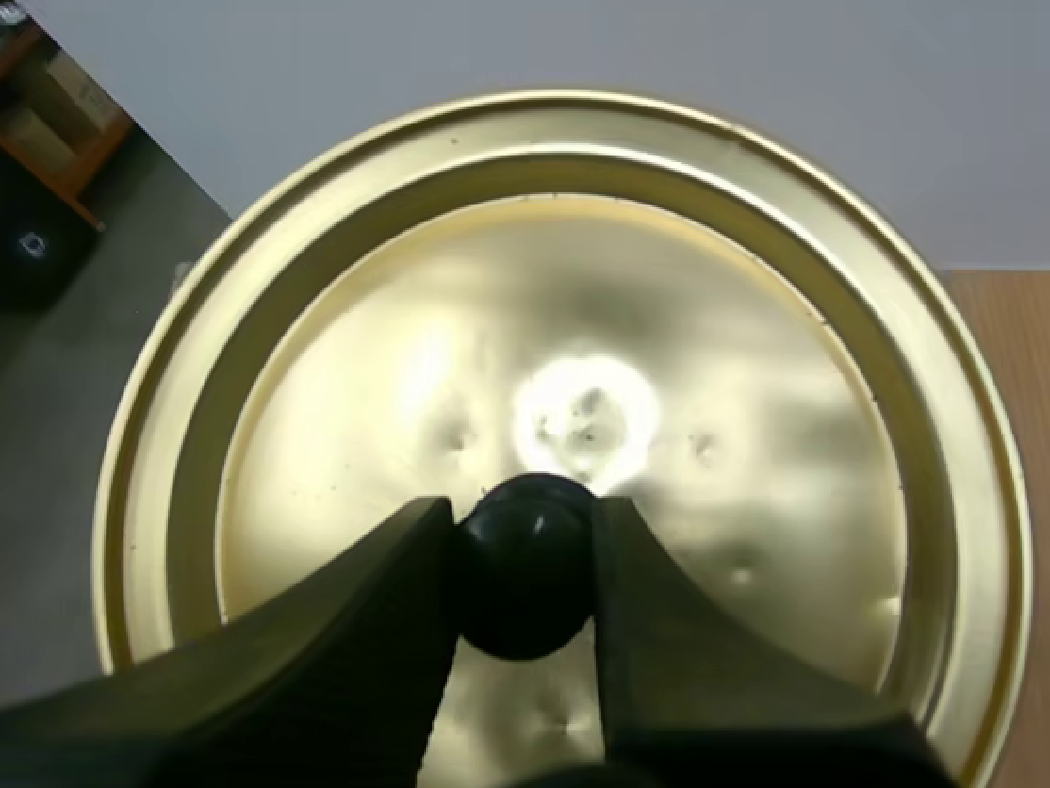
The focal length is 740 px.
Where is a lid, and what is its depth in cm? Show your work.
Location: (609, 291)
Edge pixels: (146, 350), (1021, 474)
Span in the image = √((1021 − 146)² + (474 − 350)²) = 884 px
Physical span ≈ 17.7 cm
Distance = focal length × physical span ÷ span in the image = 740 × 17.7 ÷ 884 = 14.8 cm
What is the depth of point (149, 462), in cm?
15.0
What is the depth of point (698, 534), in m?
0.15
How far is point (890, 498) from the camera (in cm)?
15.1
